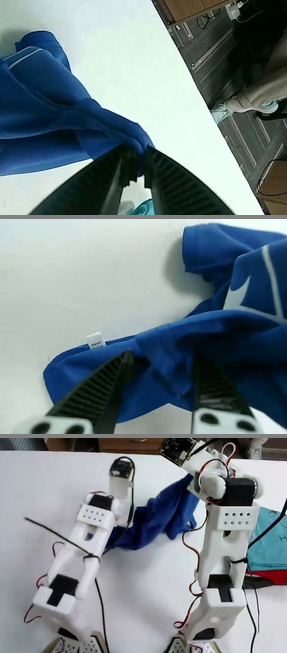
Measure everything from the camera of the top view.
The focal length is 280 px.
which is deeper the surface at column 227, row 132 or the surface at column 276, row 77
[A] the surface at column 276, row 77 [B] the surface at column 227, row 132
B
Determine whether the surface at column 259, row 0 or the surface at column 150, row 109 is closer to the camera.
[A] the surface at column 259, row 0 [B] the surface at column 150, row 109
B
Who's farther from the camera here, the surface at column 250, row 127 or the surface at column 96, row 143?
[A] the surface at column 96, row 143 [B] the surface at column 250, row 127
B
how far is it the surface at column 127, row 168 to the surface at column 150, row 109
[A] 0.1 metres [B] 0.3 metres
B
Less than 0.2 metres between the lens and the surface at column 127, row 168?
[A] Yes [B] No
A
